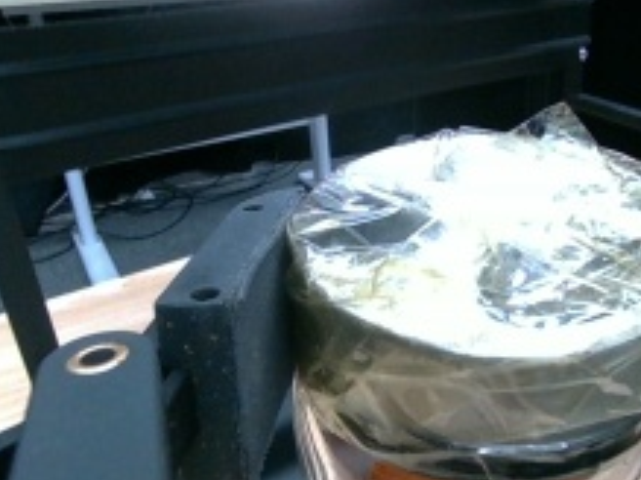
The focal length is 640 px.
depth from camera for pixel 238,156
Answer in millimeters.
2729 millimeters
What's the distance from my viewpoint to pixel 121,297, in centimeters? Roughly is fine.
40 centimeters
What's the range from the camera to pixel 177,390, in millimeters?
74 millimeters
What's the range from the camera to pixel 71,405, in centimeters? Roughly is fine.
7 centimeters
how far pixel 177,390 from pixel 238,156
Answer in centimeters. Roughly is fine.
270 centimeters
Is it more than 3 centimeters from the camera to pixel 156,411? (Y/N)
Y
